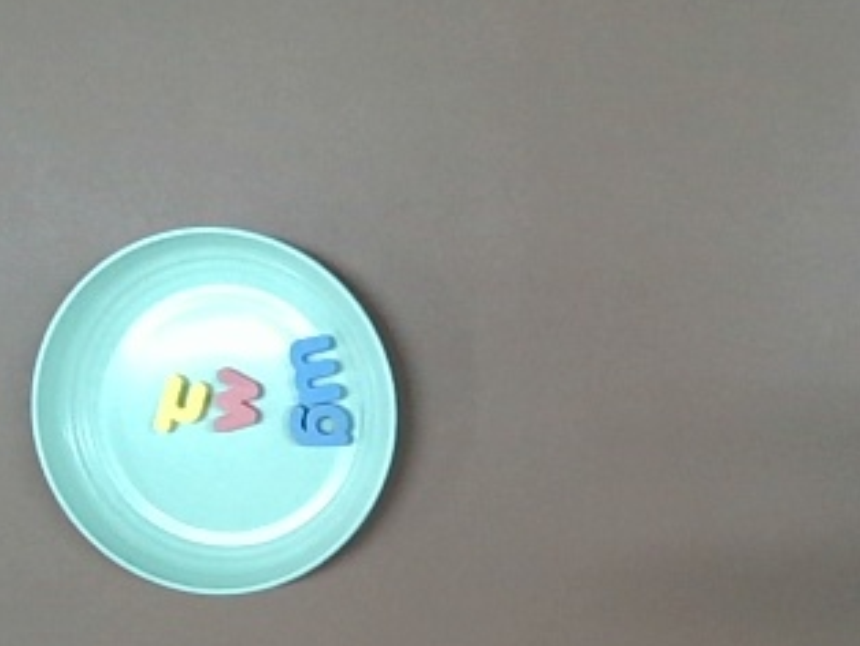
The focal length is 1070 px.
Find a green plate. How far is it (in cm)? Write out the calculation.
Location: (212, 376)
Endpoints: (215, 228), (215, 592)
Size in pixels = 592 - 228 = 364 px
Actual size ~ 19.9 cm
Distance from the camera = focal length * actual size / size in pixels = 1070 * 19.9 / 364 = 58.5 cm
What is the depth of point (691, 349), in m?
0.589
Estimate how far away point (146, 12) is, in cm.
57.4
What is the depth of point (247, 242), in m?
0.563
